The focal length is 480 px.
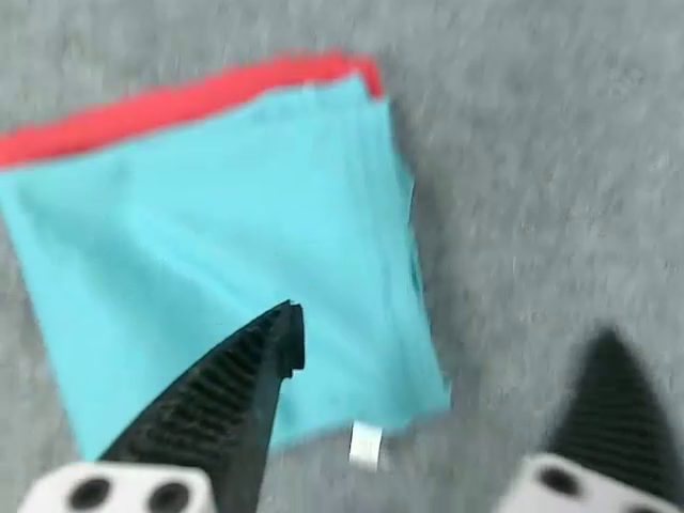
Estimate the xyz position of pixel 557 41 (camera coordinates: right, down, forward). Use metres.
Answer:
(0.112, -0.106, 0.248)

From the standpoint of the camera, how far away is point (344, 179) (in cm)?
20.4

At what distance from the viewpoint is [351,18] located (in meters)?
0.24

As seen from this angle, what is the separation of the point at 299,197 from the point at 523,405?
0.16m

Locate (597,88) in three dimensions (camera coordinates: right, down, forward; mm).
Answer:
(134, -83, 250)

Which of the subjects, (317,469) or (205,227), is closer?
(205,227)

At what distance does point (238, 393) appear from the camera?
0.322 ft

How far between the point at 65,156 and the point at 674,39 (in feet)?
1.01

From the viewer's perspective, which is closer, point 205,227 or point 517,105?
point 205,227

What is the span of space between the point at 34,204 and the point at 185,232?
0.06m

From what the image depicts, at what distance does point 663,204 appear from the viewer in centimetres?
25.4

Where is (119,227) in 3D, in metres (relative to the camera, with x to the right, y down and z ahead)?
(-0.091, -0.010, 0.204)

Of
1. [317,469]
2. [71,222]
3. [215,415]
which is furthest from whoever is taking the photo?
[317,469]

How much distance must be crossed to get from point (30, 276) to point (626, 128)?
0.29 metres

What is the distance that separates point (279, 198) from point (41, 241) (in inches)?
3.84

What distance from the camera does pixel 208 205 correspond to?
0.21m

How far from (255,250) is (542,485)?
15.3cm

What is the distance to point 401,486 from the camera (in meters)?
0.24

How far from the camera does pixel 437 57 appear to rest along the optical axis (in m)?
0.24

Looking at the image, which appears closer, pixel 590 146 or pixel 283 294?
pixel 283 294

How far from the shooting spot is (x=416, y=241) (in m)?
0.24

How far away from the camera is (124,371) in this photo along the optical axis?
0.20 metres

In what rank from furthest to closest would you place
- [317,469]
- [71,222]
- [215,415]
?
[317,469] > [71,222] > [215,415]
